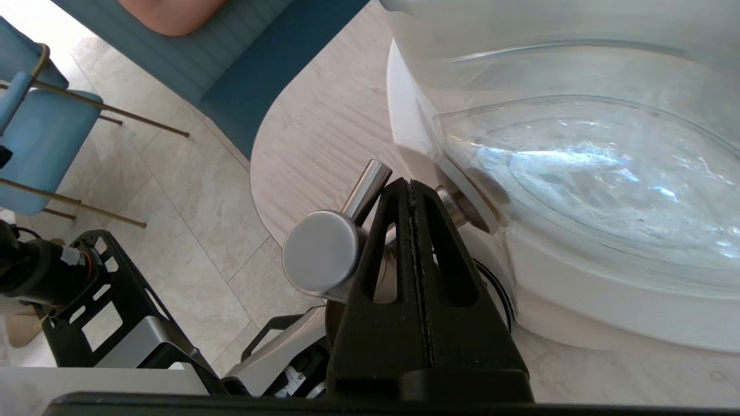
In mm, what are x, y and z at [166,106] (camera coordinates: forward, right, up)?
(1969, -1086, 550)

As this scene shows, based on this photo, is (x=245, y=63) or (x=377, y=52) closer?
(x=377, y=52)

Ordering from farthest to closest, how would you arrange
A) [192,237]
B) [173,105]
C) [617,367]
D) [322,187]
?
[173,105]
[192,237]
[322,187]
[617,367]

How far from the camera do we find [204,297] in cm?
144.6

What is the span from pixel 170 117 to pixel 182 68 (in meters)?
1.027

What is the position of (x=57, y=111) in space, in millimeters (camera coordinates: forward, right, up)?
(1386, -1178, 369)

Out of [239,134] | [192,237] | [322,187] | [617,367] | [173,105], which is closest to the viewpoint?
[617,367]

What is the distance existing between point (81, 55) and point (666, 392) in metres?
3.428

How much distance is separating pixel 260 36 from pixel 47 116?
931 mm

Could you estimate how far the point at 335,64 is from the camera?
1.593 feet

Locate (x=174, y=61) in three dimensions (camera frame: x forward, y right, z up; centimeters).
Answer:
(100.5, -53.5, 40.2)

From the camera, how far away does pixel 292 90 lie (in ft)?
1.639

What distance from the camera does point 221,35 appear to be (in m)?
1.033

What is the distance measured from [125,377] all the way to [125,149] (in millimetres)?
1993

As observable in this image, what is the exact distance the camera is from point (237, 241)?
146.5 centimetres

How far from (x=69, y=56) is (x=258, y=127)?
8.766 feet

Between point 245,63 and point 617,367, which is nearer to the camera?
point 617,367

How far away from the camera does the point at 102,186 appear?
1.966 meters

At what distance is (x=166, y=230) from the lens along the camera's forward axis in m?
1.654

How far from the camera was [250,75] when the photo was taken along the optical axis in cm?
104.3

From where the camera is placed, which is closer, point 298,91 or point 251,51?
point 298,91

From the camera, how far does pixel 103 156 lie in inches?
81.08

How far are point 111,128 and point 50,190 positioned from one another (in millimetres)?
871
